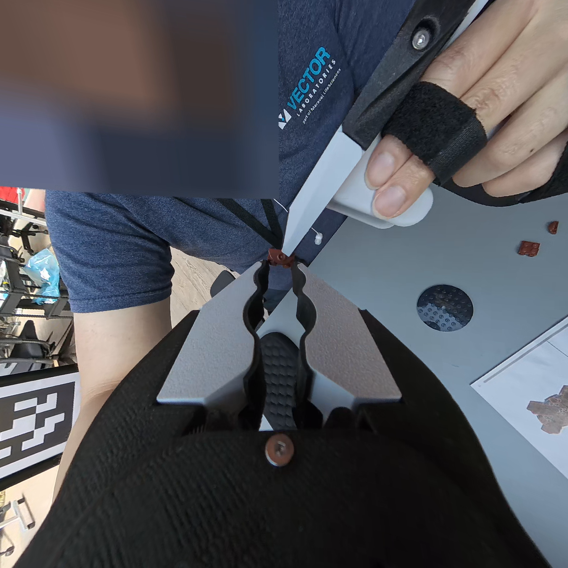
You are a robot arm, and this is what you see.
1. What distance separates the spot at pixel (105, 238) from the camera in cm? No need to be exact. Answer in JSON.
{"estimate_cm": 25}
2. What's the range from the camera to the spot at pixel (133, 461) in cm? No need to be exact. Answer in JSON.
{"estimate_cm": 5}
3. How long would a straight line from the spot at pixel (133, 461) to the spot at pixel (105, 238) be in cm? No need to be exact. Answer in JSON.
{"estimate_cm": 27}
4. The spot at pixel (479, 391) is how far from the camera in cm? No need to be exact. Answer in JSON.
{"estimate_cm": 30}
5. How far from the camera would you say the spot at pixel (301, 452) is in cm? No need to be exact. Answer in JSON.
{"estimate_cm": 5}
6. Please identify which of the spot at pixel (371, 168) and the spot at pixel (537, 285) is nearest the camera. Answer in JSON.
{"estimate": "spot at pixel (371, 168)"}
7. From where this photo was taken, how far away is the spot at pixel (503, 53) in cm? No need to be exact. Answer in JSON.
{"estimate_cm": 9}
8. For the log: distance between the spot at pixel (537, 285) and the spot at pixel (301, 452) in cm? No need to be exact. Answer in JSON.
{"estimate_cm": 38}
